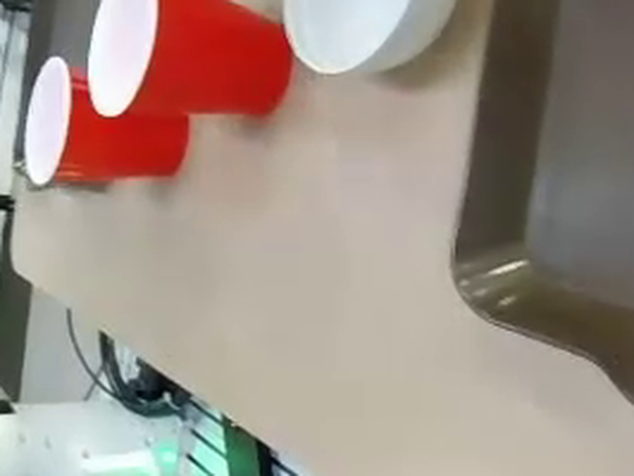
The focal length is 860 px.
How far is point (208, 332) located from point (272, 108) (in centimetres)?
16.9

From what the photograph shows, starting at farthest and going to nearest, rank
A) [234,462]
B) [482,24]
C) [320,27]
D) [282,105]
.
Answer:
1. [234,462]
2. [282,105]
3. [320,27]
4. [482,24]

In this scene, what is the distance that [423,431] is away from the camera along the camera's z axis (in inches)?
16.44

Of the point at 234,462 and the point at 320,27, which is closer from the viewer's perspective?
the point at 320,27

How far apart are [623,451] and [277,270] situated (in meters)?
0.278

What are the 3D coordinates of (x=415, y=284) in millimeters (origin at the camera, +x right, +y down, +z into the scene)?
(50, 23, 436)

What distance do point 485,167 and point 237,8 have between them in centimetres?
23.6

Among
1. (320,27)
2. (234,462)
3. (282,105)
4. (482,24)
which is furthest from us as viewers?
(234,462)

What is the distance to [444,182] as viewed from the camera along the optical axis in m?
0.426

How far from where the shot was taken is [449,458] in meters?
0.399

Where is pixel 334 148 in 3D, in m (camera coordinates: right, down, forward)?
(0.011, -0.053, 0.509)

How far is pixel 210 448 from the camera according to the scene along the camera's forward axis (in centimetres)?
88.3

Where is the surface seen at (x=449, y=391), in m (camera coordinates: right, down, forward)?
(0.064, 0.072, 0.407)

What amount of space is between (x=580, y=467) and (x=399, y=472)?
0.117 metres

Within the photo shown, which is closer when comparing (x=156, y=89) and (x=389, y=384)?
(x=389, y=384)

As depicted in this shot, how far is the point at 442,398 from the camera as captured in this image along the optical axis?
1.347 feet

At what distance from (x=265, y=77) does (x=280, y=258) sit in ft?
0.382

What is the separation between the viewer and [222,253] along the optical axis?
24.03 inches

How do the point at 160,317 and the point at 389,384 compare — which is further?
the point at 160,317

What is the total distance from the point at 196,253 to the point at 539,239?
0.332 m

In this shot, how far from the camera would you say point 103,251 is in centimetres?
81.2

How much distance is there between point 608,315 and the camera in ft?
1.082

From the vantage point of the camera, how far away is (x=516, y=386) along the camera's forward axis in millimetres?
373
